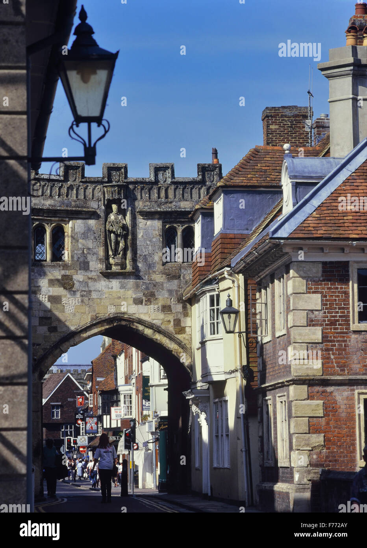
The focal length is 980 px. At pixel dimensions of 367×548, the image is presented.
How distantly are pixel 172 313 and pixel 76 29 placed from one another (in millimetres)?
23641

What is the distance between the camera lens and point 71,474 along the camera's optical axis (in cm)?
7069

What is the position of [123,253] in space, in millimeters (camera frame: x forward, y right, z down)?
(30484, -1887, -633)

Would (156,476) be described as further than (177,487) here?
Yes

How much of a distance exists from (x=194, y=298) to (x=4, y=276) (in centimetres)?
2305

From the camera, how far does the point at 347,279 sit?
17.8 metres

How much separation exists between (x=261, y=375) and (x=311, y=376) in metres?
3.92

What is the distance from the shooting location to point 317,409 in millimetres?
17453

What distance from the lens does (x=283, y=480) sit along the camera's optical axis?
18.5 meters

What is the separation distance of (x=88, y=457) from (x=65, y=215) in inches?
1944

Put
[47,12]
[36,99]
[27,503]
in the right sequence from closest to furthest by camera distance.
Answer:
[27,503]
[47,12]
[36,99]

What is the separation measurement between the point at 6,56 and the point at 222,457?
19.1 metres

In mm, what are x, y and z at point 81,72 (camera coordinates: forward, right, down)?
(7121, -745, -1469)

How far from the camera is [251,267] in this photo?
816 inches

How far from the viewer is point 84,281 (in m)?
30.1

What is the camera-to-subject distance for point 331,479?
1619 centimetres

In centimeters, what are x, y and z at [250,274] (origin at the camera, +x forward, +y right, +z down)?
(2173, 149, 1)

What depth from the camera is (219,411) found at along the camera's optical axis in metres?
25.6

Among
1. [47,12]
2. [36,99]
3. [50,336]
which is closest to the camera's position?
[47,12]

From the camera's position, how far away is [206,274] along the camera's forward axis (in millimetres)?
27766

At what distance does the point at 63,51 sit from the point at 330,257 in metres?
11.0

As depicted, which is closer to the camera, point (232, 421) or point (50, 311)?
point (232, 421)
